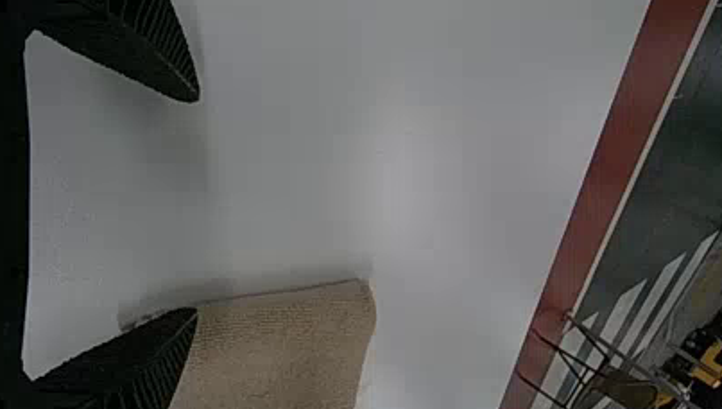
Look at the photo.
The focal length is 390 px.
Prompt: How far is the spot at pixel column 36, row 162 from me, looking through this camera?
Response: about 16.0 cm

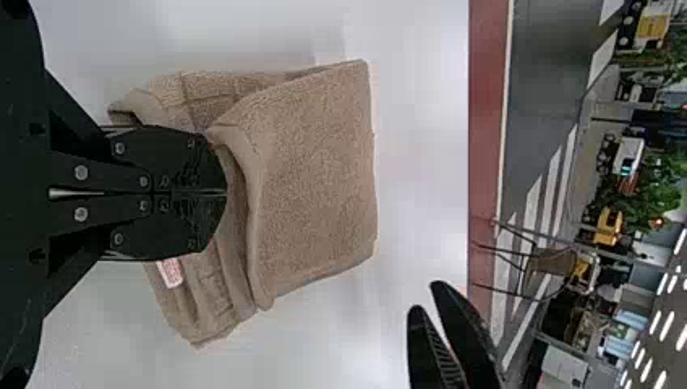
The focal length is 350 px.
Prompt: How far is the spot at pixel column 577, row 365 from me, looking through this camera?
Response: about 708.4 cm

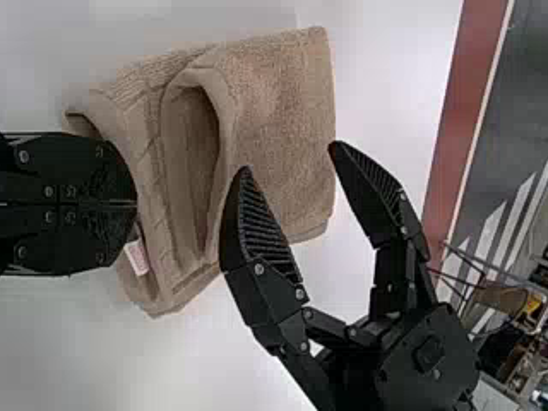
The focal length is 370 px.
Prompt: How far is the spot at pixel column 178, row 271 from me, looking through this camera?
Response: about 28.0 cm

